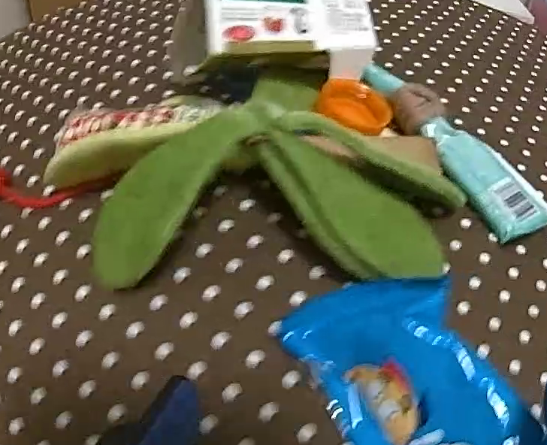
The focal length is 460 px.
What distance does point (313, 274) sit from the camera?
0.148m

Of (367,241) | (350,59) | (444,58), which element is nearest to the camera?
(367,241)

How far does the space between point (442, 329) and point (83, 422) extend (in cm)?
10.5

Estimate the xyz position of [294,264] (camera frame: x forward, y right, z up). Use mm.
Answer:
(151, 7, -14)

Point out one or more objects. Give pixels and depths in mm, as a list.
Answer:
- blue snack wrapper (434, 441): 101 mm

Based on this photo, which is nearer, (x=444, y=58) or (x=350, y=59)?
(x=350, y=59)

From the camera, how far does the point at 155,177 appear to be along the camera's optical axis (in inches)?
5.42

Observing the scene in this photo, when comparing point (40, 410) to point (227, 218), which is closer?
point (40, 410)

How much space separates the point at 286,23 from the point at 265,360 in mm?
122

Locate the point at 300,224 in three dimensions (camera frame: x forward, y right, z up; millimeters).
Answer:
(162, 9, -1)

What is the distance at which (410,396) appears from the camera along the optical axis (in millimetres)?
108

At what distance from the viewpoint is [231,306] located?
14.1 centimetres

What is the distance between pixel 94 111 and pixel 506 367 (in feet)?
0.596

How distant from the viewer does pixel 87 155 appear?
6.07 inches

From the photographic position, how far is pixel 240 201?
168mm

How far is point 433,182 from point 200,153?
0.250ft

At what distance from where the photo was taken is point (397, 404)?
109mm

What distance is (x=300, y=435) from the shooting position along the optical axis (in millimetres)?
116
